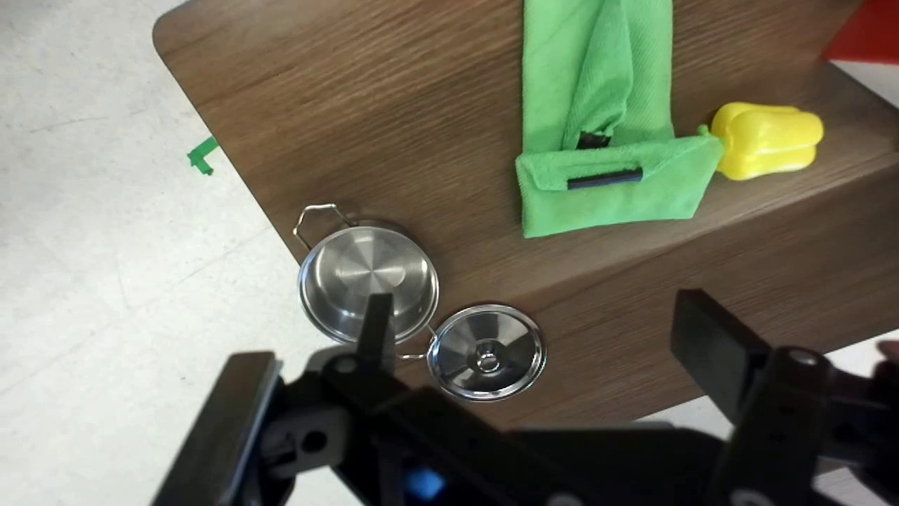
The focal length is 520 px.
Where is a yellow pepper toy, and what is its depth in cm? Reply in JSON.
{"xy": [765, 140], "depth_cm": 30.1}
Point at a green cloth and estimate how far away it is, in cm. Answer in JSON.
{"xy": [600, 101], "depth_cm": 30.5}
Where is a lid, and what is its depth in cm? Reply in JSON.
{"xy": [487, 353], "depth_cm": 42.4}
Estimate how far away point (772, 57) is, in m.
0.318
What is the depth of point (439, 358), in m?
0.425
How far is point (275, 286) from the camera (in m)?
1.159
